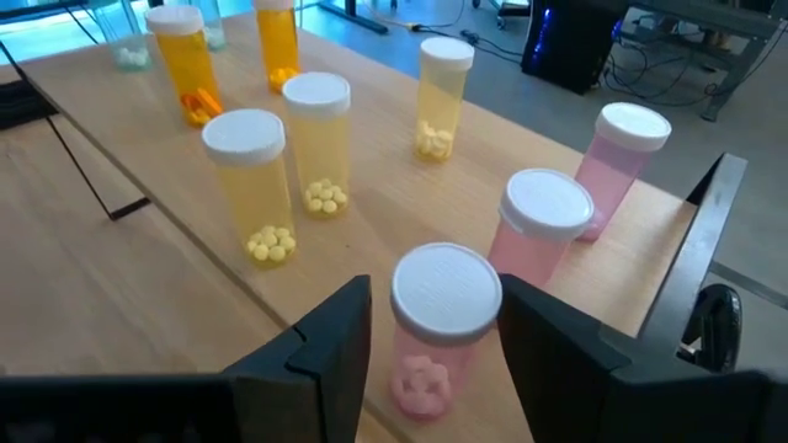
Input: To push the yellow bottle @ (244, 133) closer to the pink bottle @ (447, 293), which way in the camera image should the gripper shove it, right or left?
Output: Right.
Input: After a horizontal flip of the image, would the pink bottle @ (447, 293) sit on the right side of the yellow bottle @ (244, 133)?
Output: No.
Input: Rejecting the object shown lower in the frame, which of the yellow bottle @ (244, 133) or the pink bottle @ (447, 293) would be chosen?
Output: The yellow bottle.
